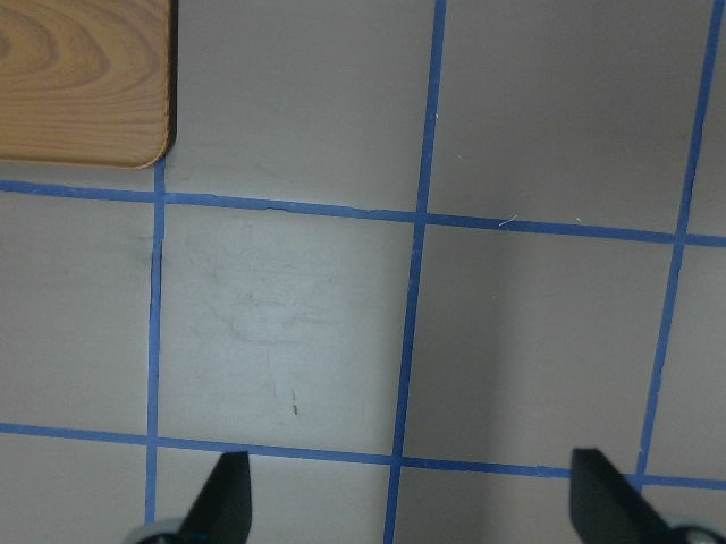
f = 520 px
[request] What is the depth value of the spot at (370, 34)? Report lengths in cm. A rough figure will do. Digits only.
[reply] 47
[request] Need depth of the spot at (425, 275) from the camera. Report lengths in cm. A rough figure will do. Digits only.
[reply] 49
[request] what depth is the spot at (219, 118) at
Report lengths in cm. A rough figure will do. Digits only.
[reply] 48
[request] Depth estimate for the spot at (710, 255), please. Report lengths in cm. A rough figure will do. Digits only.
[reply] 49
